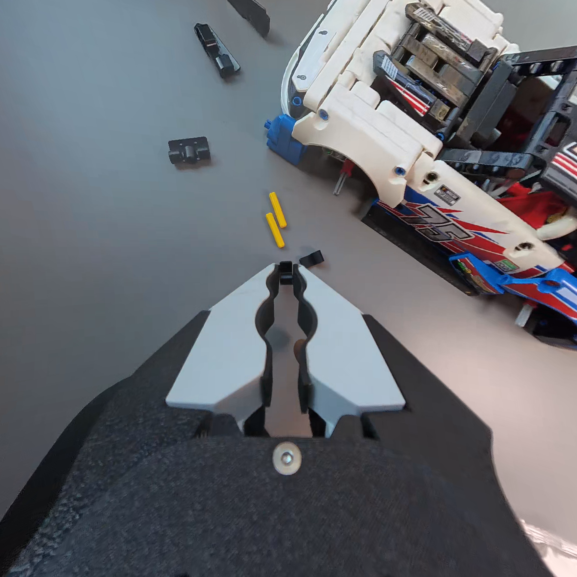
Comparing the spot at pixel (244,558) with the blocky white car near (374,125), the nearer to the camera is the spot at pixel (244,558).
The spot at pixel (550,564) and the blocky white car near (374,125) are 291mm apart.
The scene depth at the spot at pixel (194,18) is 159mm.
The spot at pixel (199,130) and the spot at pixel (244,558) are 195mm apart.
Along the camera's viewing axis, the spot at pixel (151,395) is 65mm out.
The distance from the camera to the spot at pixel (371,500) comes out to 44mm.
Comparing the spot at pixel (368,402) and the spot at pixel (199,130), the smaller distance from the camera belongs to the spot at pixel (368,402).
